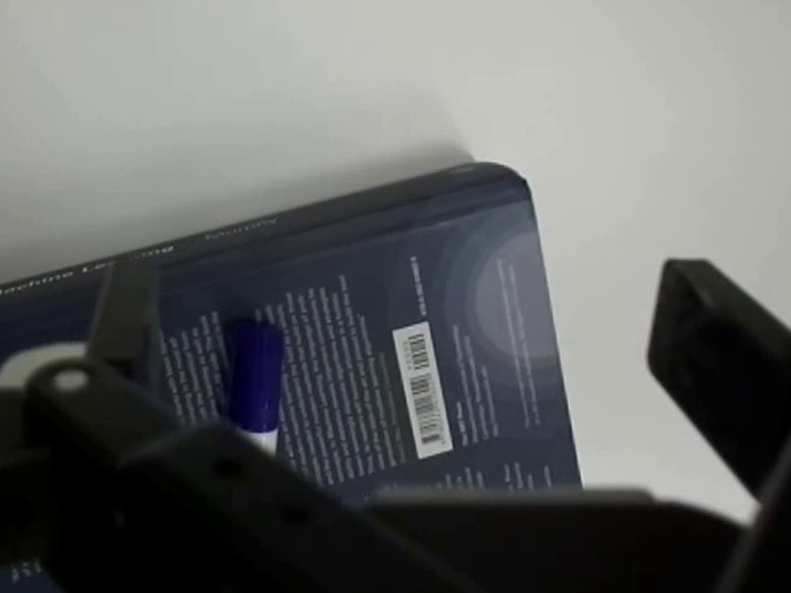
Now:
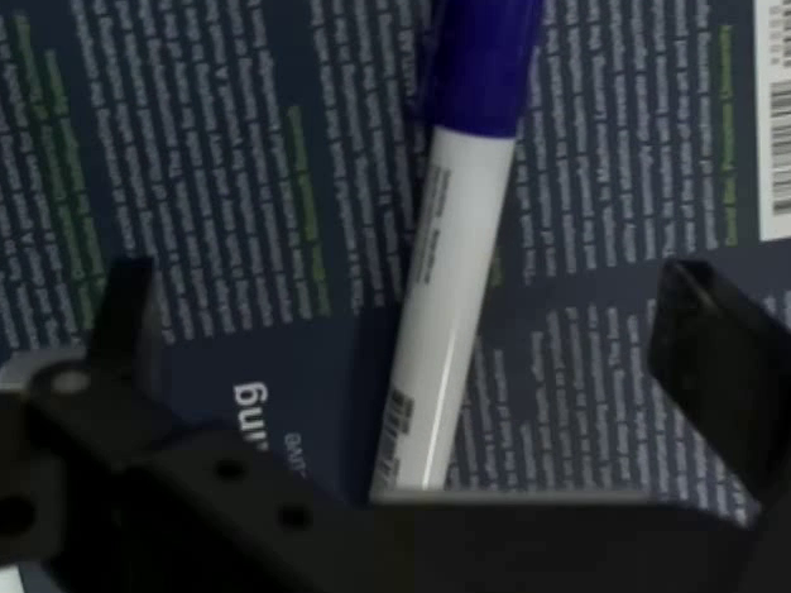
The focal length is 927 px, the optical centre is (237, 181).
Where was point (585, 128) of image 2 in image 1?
[317, 411]
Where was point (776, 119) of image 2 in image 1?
[415, 395]
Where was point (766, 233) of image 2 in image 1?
[421, 454]
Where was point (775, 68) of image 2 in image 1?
[410, 371]
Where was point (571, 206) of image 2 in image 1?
[315, 452]
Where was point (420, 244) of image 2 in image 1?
hidden
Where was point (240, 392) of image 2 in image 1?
hidden
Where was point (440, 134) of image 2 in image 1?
[238, 429]
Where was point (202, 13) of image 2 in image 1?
hidden
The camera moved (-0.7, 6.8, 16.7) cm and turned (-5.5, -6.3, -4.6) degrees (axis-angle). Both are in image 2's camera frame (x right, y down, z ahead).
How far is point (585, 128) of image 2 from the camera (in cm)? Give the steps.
Same point in image 1: (317, 411)
Lens distortion: small
With the camera's turn undone = (317, 411) rotated by (5.5, 6.3, 4.6) degrees = (403, 331)
Disparity in y = 331 - 128 = 203 px
Pixels from centre = 331 - 181 = 150 px
Depth = (focal length * move down - pixels from centre * move ahead) / disparity = (927 * 6.8 - 150 * 16.7) / 203 = (6303.6 - 2505) / 203 = 3798.6 / 203 = 18.7 cm
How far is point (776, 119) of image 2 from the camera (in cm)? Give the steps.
Same point in image 1: (415, 395)
Lens distortion: small
With the camera's turn undone = (415, 395) rotated by (5.5, 6.3, 4.6) degrees = (504, 325)
Disparity in x = 504 - 776 = -272 px
Pixels from centre = 504 - 237 = 267 px
Depth = (focal length * move right - pixels from centre * move ahead) / disparity = (927 * (-0.7) - 267 * 16.7) / (-272) = (-648.9 - 4458.9) / (-272) = -5107.8 / (-272) = 18.8 cm
